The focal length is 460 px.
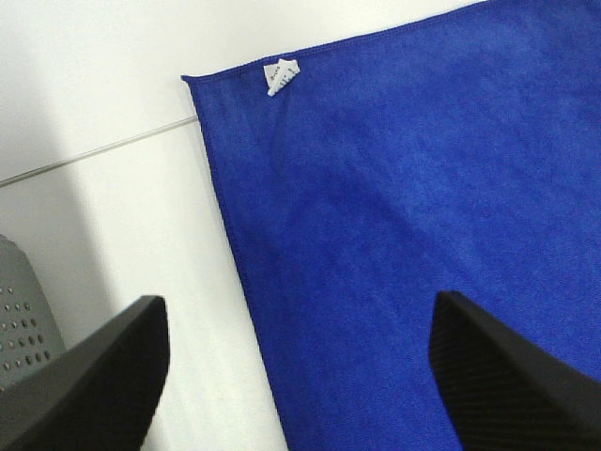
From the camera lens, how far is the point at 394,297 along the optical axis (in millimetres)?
322

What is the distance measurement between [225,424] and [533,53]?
1.142ft

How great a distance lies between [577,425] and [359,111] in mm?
296

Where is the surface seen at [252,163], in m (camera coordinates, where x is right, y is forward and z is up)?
(-0.033, 0.332, 0.030)

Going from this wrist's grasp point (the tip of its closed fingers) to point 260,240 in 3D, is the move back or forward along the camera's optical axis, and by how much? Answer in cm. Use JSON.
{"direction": "forward", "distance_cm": 20.4}

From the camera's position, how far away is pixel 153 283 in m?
0.319

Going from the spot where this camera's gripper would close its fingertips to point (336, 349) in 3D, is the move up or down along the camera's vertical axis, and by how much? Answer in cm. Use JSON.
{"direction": "down", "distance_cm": 6.6}

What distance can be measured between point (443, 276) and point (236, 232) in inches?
5.85

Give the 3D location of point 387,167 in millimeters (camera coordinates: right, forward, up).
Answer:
(64, 337, 27)

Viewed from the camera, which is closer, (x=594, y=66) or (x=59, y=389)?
(x=59, y=389)

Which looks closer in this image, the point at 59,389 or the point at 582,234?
the point at 59,389

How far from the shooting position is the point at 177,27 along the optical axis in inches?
13.62

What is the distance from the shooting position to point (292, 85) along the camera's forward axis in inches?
13.49

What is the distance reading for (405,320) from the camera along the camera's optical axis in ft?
1.049

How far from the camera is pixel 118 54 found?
0.341 metres

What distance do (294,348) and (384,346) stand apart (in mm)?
61

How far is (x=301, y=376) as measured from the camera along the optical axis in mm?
311

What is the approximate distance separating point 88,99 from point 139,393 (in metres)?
0.286

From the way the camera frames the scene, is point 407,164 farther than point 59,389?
Yes

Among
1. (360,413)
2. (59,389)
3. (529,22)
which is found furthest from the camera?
(529,22)

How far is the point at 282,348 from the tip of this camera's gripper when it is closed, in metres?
0.203

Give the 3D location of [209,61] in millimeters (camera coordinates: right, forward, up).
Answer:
(-66, 344, 106)

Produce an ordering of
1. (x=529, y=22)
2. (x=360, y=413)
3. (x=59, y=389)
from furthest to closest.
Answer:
(x=529, y=22) > (x=360, y=413) > (x=59, y=389)

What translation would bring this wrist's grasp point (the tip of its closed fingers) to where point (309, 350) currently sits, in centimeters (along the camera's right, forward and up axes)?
(0.7, 19.3, -6.7)

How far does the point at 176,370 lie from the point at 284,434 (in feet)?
0.271

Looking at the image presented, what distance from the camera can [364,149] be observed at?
338 millimetres

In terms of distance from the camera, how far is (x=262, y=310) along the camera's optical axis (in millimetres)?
316
